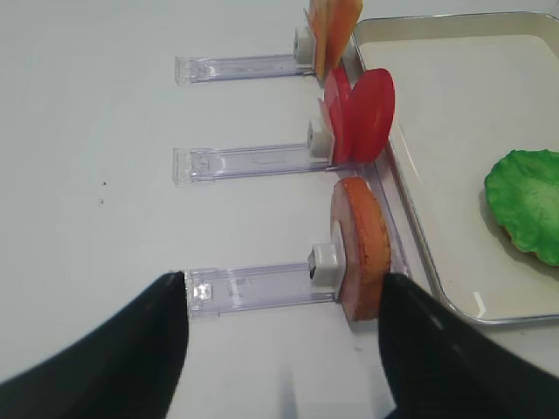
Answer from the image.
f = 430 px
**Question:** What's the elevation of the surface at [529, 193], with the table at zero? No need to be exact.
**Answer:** It's 2 centimeters up.

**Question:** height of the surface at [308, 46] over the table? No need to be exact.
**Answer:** It's 3 centimeters up.

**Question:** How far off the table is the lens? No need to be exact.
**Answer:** The camera is at 31 centimeters.

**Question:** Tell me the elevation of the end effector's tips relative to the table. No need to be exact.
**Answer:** The drop is 20 centimeters.

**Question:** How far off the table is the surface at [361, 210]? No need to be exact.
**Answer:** Its height is 10 centimeters.

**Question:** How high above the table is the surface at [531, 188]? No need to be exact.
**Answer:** Its height is 2 centimeters.

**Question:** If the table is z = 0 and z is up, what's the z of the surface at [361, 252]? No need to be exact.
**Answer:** It's 9 centimeters up.

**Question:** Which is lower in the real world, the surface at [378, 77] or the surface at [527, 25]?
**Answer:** It's the surface at [527, 25].

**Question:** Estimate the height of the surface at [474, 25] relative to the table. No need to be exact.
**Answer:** Its height is 2 centimeters.

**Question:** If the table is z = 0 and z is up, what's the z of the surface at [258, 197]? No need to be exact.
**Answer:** It's 0 centimeters up.

